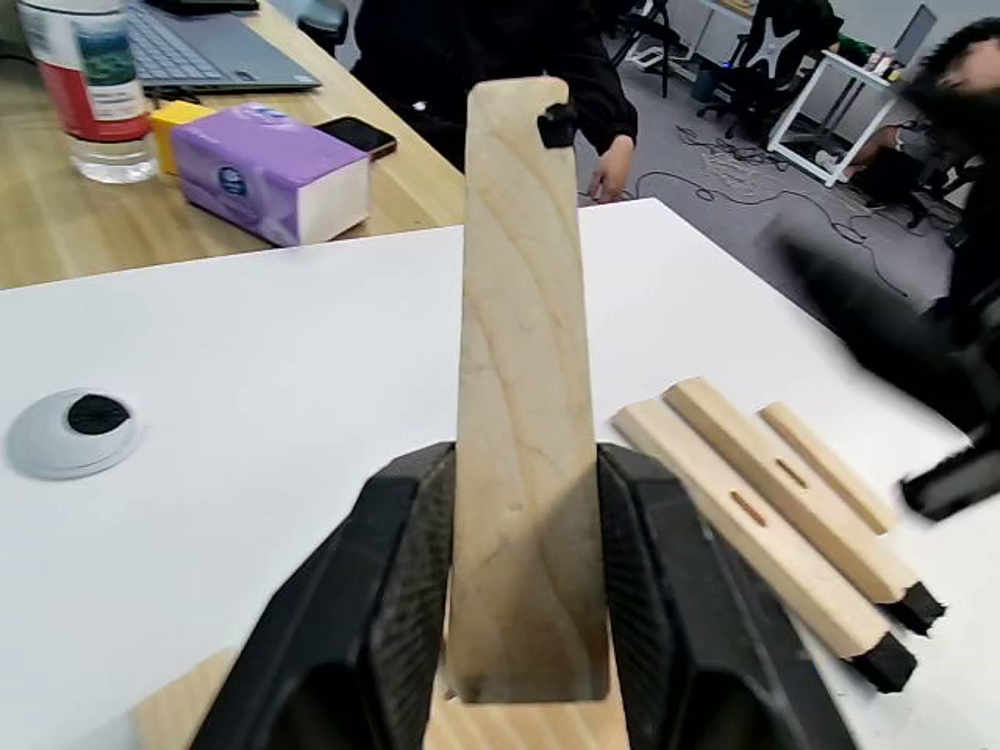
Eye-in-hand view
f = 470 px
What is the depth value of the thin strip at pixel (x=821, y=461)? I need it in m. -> Roughly 0.400 m.
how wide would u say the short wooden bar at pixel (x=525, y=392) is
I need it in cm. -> Just about 2.6 cm.
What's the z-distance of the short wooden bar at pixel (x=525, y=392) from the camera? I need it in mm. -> About 96 mm from the camera.
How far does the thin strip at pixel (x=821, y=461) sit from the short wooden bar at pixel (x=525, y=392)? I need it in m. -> Around 0.400 m.
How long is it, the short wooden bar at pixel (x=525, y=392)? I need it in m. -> I make the short wooden bar at pixel (x=525, y=392) about 0.139 m.
